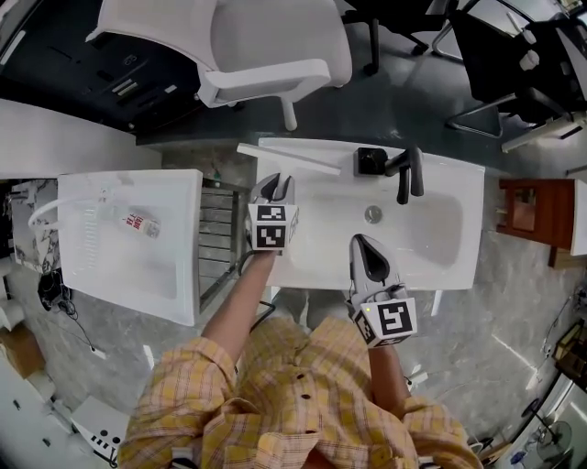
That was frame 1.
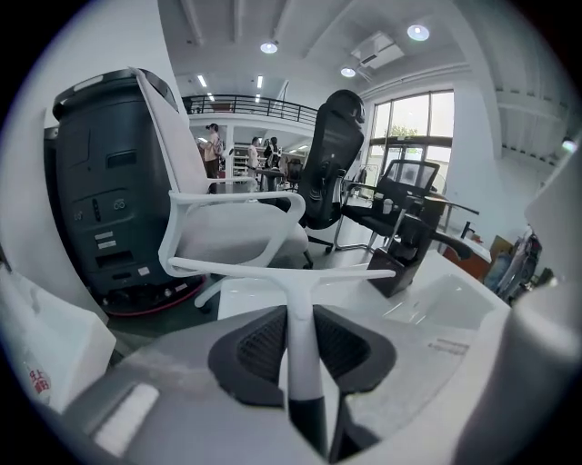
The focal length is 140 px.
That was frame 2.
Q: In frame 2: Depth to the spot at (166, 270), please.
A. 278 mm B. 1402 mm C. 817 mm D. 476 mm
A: A
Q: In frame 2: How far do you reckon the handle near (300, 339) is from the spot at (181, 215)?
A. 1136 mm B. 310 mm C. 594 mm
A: B
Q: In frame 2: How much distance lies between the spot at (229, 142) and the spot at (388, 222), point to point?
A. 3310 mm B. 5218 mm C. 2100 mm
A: B
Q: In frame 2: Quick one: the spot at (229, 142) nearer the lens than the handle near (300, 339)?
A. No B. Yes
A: A
